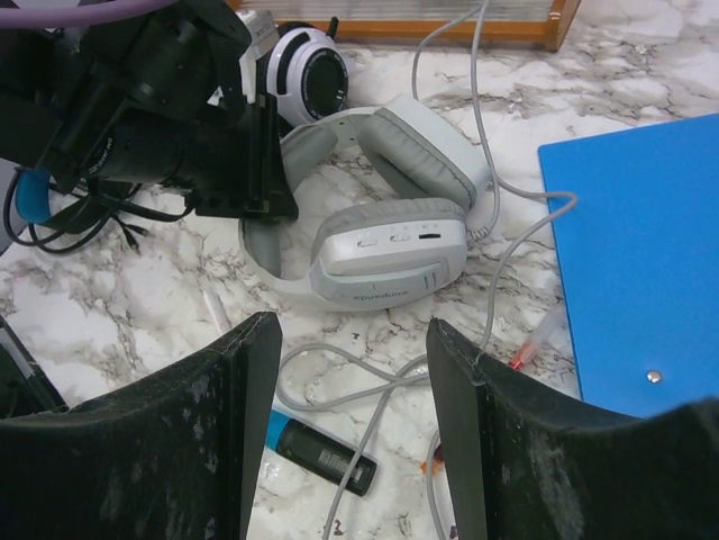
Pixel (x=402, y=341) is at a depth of 34.3 centimetres.
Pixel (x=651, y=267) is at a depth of 29.3 centimetres.
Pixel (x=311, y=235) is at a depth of 42.1 centimetres.
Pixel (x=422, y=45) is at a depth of 47.7 centimetres.
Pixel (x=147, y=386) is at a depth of 8.9 centimetres.
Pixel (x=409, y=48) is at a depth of 49.1 centimetres.
